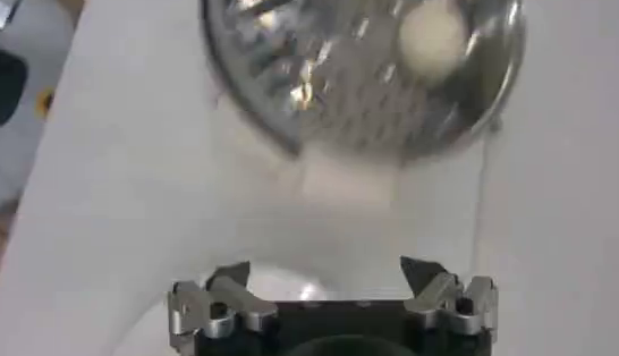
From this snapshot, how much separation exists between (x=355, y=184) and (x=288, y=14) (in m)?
0.18

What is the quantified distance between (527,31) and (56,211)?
69.9 centimetres

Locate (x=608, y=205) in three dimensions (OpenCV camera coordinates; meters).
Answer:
(0.340, 0.032, 0.414)

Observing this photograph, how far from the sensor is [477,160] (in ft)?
1.90

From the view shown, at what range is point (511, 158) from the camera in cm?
55.1

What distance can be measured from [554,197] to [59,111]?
610 millimetres

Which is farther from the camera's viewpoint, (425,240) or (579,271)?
(425,240)

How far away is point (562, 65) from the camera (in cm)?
51.0

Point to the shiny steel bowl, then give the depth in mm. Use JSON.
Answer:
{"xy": [320, 90], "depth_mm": 355}

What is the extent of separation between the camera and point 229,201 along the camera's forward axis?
0.46 m

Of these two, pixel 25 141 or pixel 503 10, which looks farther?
pixel 25 141

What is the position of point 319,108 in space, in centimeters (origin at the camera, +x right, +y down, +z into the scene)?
(0.9, -6.6, 35.3)

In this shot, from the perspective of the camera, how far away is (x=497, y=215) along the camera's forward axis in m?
0.54

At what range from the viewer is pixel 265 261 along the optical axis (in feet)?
1.51

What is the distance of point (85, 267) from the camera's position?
1.318ft

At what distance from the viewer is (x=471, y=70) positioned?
1.210 feet

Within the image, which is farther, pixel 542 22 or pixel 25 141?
pixel 25 141

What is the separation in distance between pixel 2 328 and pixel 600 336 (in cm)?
62.0
